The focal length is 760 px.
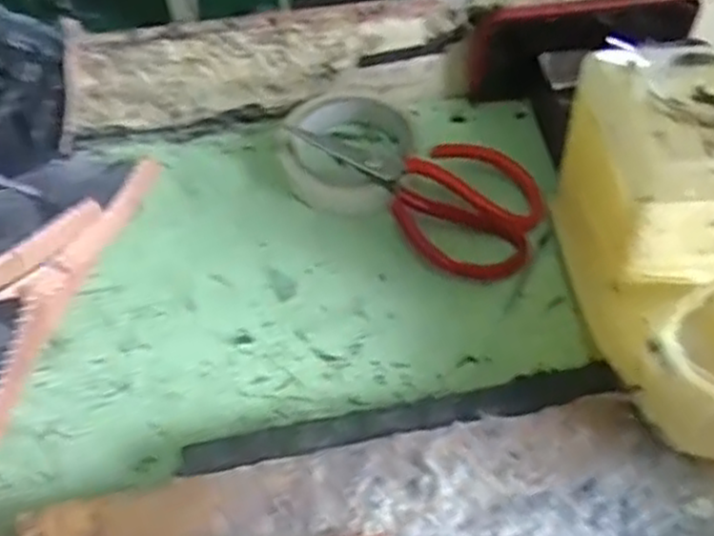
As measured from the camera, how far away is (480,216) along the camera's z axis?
1.609 ft

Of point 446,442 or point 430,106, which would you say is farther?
point 430,106

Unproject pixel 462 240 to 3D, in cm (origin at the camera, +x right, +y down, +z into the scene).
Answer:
(6.8, -1.7, 48.2)

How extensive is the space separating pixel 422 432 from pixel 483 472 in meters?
0.036

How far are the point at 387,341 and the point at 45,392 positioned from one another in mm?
198

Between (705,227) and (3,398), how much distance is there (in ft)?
1.265

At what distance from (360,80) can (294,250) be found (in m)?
0.144

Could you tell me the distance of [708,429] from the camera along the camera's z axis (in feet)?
1.153

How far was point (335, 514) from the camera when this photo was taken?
36.1cm

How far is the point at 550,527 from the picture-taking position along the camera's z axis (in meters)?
0.354

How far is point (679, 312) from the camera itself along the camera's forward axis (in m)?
0.371

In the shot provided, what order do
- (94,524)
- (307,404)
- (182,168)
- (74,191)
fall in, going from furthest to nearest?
(182,168)
(74,191)
(307,404)
(94,524)

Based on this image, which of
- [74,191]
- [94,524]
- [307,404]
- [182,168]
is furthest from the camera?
[182,168]

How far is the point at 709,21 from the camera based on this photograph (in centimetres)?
53.2

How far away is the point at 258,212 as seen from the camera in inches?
20.25

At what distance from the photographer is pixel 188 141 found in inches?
21.90

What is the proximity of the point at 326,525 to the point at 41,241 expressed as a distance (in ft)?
0.803

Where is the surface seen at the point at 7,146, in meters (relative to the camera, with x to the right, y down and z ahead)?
(-0.215, -0.075, 0.475)

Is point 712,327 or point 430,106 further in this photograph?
point 430,106

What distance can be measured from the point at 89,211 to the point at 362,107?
0.654ft

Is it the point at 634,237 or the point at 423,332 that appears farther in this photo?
the point at 423,332

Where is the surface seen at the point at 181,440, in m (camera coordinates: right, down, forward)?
(-0.095, 0.094, 0.417)

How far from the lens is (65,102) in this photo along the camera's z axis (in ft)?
1.613
